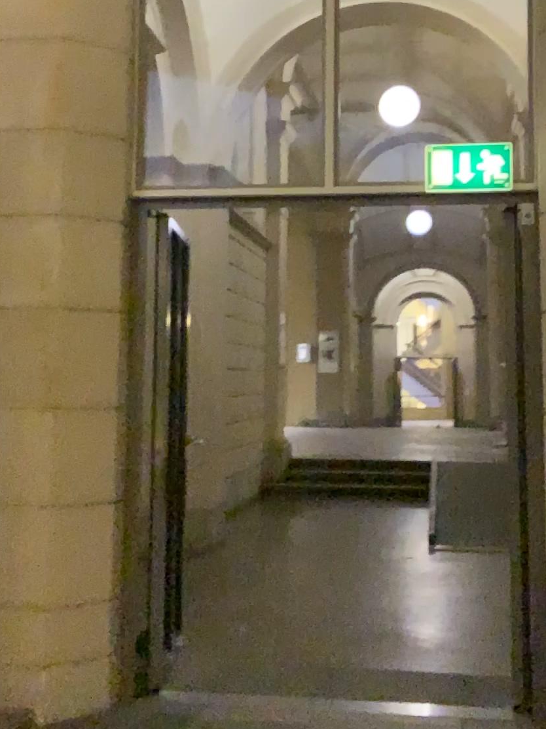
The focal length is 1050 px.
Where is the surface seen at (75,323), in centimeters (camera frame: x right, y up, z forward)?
(-83, 17, 442)

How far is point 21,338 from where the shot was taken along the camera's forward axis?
4.37m

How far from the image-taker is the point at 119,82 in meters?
4.46

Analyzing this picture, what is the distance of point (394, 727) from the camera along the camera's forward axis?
420 cm

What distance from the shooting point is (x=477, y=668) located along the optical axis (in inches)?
196

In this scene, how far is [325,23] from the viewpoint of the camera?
14.8 feet

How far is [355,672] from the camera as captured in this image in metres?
4.89

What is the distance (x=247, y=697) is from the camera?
15.0 ft

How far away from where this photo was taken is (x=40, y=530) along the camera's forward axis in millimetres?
4376

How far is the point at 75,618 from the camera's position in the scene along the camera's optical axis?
14.4 feet
